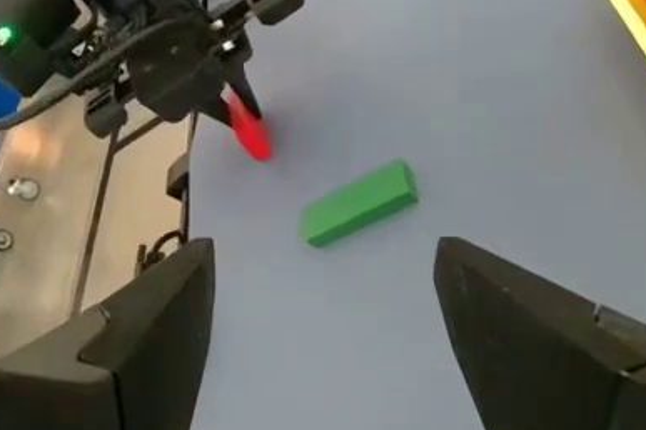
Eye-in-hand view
Question: Pretend the robot grabs the green block seen at (359, 202) and brings it to the red block seen at (249, 129). Does the gripper carry it left or right in the frame?
Answer: Left.

Question: quick one: in the image, would the red block seen at (249, 129) go down or up to get to the green block seen at (359, 202)?
Answer: Down.

